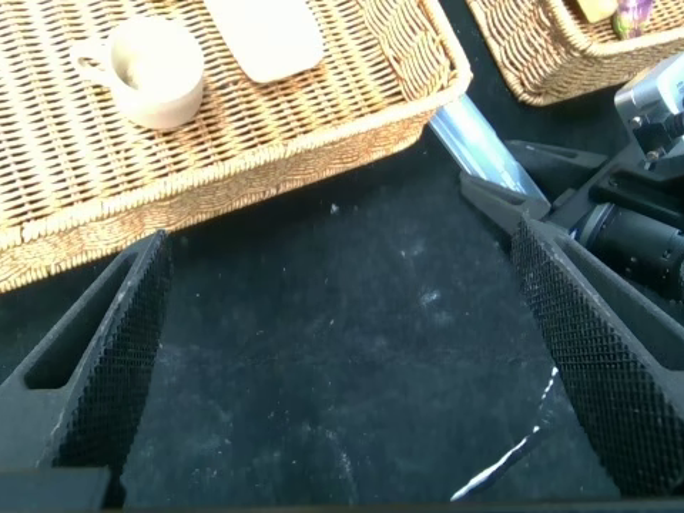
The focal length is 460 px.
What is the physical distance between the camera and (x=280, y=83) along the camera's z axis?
0.321 m

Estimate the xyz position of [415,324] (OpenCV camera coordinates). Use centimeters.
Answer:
(4.8, 4.5, 31.2)

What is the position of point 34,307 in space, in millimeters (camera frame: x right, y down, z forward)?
(-173, 28, 244)

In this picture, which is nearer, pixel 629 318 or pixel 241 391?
pixel 629 318

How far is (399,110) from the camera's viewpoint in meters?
0.272

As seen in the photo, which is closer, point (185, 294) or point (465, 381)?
point (185, 294)

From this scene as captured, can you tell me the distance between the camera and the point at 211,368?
0.264 meters

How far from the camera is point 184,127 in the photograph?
0.287 metres

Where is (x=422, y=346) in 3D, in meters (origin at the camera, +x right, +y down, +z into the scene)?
(0.052, 0.060, 0.309)

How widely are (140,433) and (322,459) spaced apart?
0.105m

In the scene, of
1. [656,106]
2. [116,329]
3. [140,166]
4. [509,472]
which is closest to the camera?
[116,329]

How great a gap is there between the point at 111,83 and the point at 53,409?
0.747 feet

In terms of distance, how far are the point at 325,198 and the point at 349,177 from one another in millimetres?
25

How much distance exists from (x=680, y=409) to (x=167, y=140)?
28.1cm

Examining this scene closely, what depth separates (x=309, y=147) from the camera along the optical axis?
0.252 m

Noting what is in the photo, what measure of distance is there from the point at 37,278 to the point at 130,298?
0.201 metres

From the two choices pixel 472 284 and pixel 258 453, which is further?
pixel 472 284

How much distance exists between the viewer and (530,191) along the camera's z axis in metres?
0.358

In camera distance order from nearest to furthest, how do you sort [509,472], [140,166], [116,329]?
[116,329] < [140,166] < [509,472]

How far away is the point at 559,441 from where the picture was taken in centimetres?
32.1

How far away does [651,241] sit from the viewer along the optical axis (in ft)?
0.888

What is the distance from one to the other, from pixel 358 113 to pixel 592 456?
286 millimetres

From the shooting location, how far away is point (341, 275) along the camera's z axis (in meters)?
0.304
